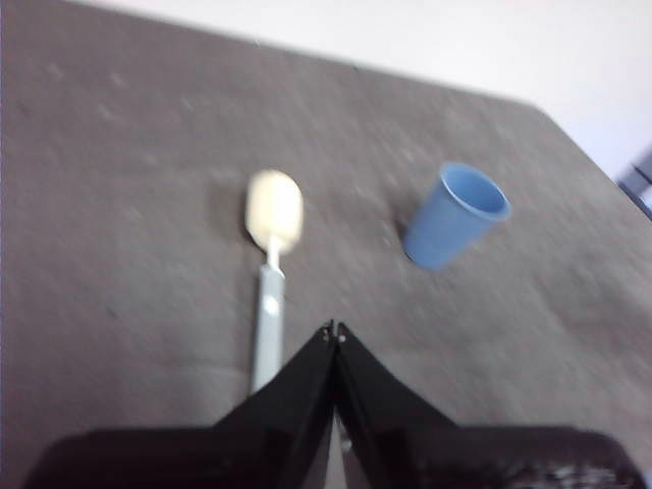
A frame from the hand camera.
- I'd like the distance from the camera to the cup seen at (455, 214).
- 47.1 cm
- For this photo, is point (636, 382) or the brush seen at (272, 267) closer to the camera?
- The brush seen at (272, 267)
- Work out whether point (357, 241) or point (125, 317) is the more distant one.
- Point (357, 241)
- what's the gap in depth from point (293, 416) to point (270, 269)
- 34.2 cm
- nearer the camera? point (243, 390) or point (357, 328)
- Point (243, 390)
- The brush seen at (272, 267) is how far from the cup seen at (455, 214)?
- 19.3 cm
